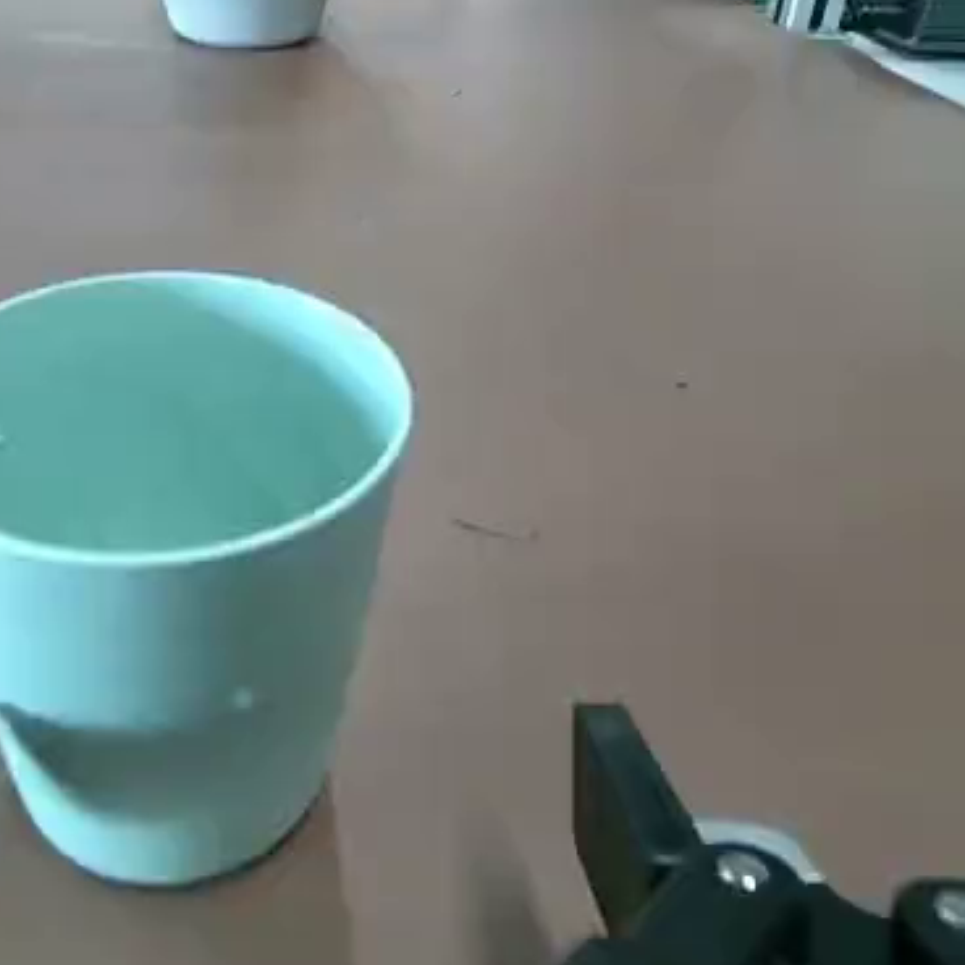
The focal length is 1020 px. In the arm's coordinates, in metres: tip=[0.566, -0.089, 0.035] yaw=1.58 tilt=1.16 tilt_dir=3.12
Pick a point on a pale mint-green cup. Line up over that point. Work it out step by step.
Pale mint-green cup: pixel (148, 572)
Going straight down, the gripper lands at: (282, 738)
Offset right in the image ≈ -0.016 m
Offset up in the image ≈ -0.017 m (as if seen from straight overhead; perspective puts the point's pixel above the landing spot)
Image right, in the arm's axes = (cos(yaw), sin(yaw)) = (cos(1.58), sin(1.58)) = (-0.009, 1.000)
Image up, in the arm's axes = (-sin(yaw), cos(yaw)) = (-1.000, -0.009)
Move = offset right × image right + offset up × image up = -0.016 × (-0.009, 1.000) + (-0.017) × (-1.000, -0.009) = (0.017, -0.016) m
Target = tip + move = (0.566, -0.089) + (0.017, -0.016) = (0.583, -0.105) m
Length of the move = √(0.017² + (-0.016)²) = 0.023 m
Already lined up (within 0.02 m)? 0.023 ≥ 0.02, so no
